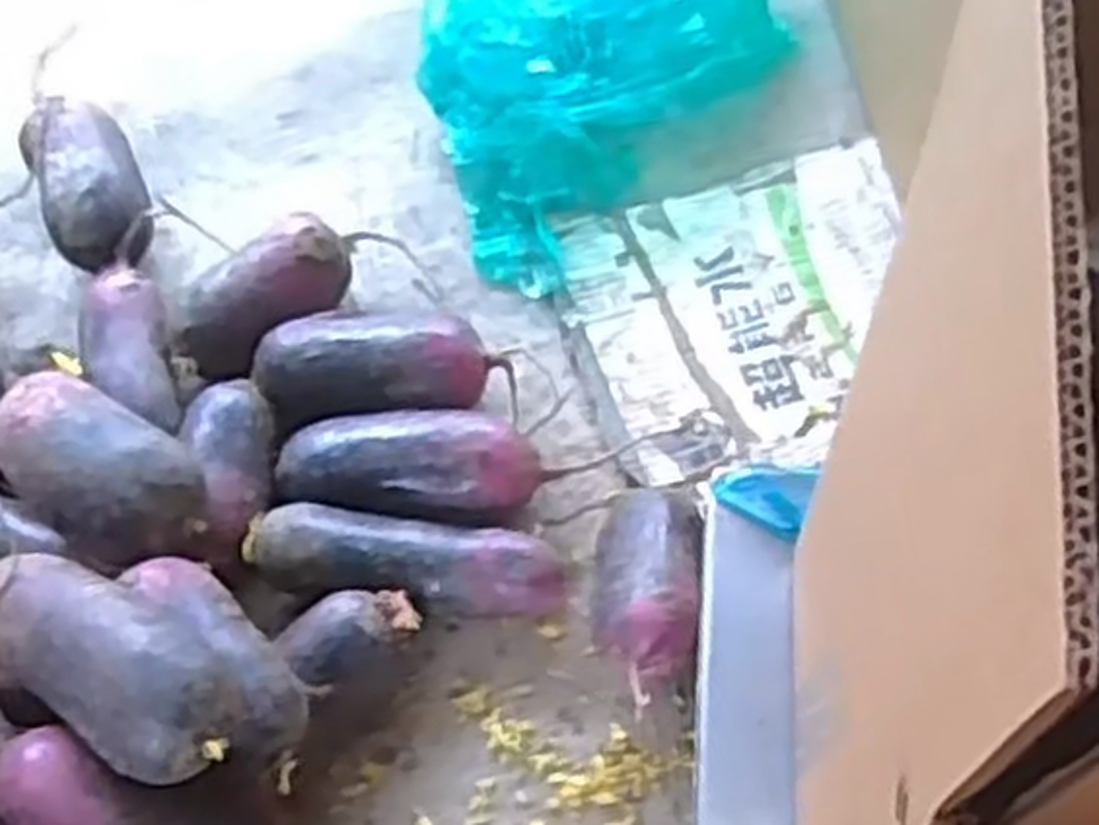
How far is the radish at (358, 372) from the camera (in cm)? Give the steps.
Opposite edges: (253, 383), (490, 353)
Real size ≈ 13.7 cm
Apparent size = √((490 − 253)² + (383 − 353)²) = 239 px
Focal length ≈ 1360 px
Depth = focal length × real size / apparent size = 1360 × 13.7 / 239 = 78.0 cm
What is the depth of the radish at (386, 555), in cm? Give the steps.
Opposite edges: (243, 546), (568, 587)
Real size ≈ 18.0 cm
Apparent size = √((568 − 243)² + (587 − 546)²) = 328 px
Depth = focal length × real size / apparent size = 1360 × 18.0 / 328 = 74.6 cm
